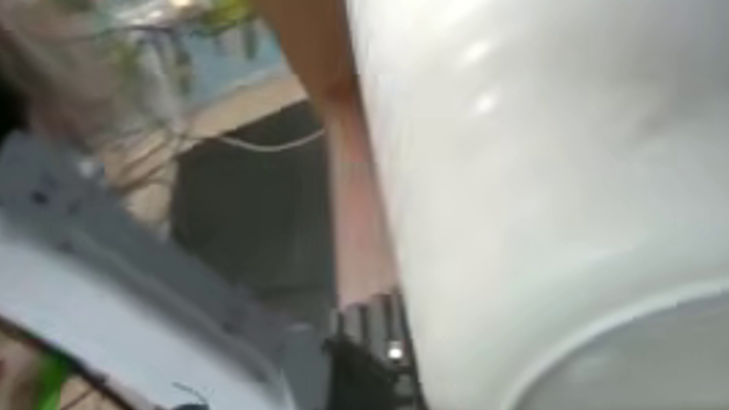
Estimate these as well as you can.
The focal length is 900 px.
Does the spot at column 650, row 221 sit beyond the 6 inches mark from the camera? No
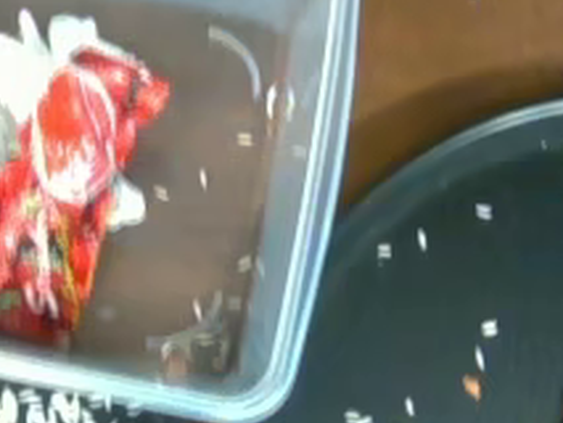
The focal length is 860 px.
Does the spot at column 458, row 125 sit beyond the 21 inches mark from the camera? No
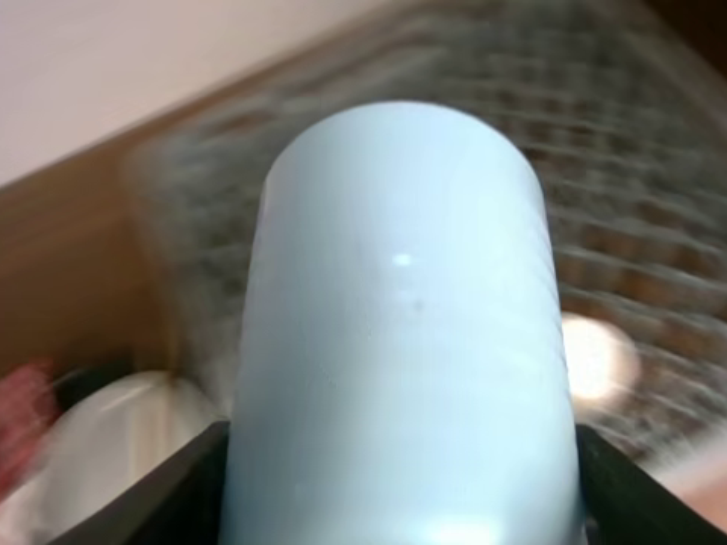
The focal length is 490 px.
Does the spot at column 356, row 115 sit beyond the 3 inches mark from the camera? Yes
